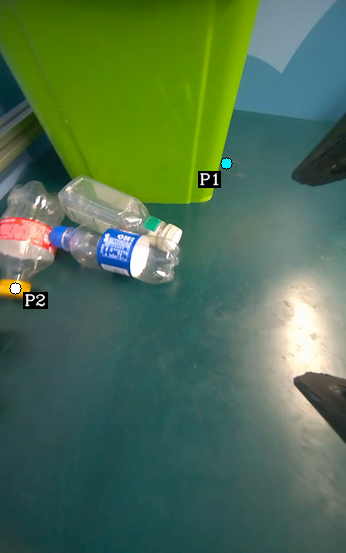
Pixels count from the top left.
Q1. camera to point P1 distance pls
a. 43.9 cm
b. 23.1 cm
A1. a

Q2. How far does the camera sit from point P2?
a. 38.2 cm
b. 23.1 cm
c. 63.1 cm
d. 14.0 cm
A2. b

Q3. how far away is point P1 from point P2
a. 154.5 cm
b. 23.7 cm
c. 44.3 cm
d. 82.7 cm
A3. c

